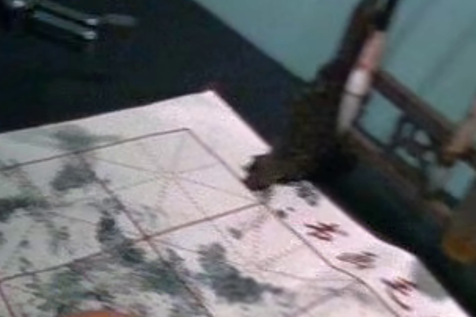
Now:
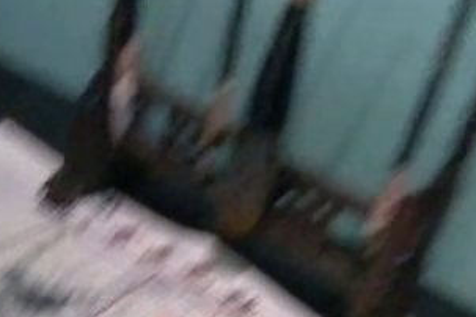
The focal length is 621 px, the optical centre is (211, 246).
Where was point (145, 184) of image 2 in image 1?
[348, 178]
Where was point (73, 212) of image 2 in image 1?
[274, 198]
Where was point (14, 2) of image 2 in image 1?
out of view
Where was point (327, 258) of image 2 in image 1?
out of view
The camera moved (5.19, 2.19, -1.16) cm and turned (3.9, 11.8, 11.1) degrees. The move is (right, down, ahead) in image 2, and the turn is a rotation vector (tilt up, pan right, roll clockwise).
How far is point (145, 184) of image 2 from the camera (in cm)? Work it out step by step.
Same point in image 1: (348, 178)
Lens distortion: small
Without the rotation = (348, 178) rotated by (-3.9, -11.8, -11.1) degrees = (207, 209)
Shift in x = 207 - 145 = 62 px
Pixels from centre = 207 - 211 = -4 px
Depth = (focal length * move right - pixels from centre * move ahead) / shift = (621 * 5.19 - (-4) * (-1.16)) / 62 = (3222.99 - 4.64) / 62 = 3218.35 / 62 = 51.9 cm
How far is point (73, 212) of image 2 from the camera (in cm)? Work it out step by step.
Same point in image 1: (274, 198)
Lens distortion: small
Without the rotation = (274, 198) rotated by (-3.9, -11.8, -11.1) degrees = (140, 241)
Shift in x = 140 - 73 = 67 px
Pixels from centre = 140 - 211 = -71 px
Depth = (focal length * move right - pixels from centre * move ahead) / shift = (621 * 5.19 - (-71) * (-1.16)) / 67 = (3222.99 - 82.36) / 67 = 3140.63 / 67 = 46.9 cm
